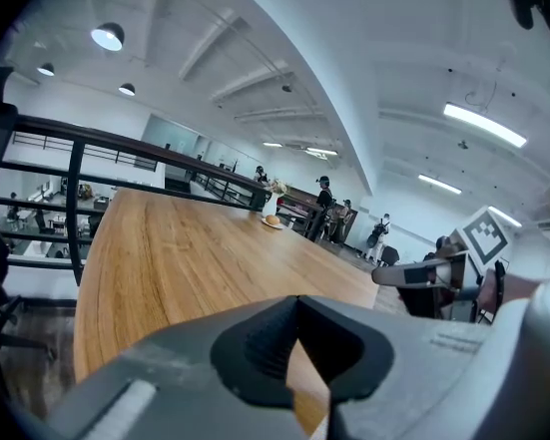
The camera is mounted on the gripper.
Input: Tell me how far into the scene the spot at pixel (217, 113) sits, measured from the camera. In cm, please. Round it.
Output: Around 549 cm.
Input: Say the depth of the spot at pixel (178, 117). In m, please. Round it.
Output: Estimated at 4.69 m.
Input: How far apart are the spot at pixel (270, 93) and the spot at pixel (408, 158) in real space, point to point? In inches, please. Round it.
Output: Looks like 173 in.
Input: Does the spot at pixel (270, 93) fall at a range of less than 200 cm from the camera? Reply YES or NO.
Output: NO
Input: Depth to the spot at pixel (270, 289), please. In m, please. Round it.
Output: It's roughly 0.36 m from the lens.
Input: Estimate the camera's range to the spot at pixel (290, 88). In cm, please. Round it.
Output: 224 cm or so.
